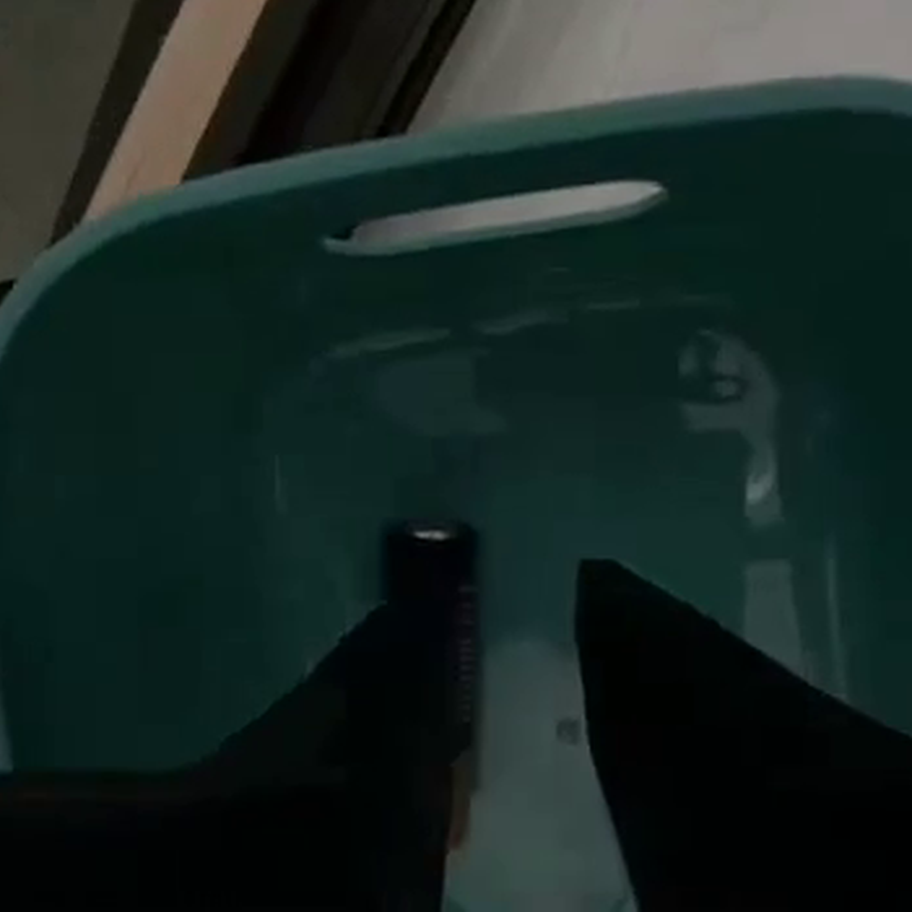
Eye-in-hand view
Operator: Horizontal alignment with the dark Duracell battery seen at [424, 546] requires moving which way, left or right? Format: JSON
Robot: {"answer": "left"}
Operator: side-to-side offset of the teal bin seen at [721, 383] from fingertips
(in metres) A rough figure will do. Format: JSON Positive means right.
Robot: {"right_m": 0.03}
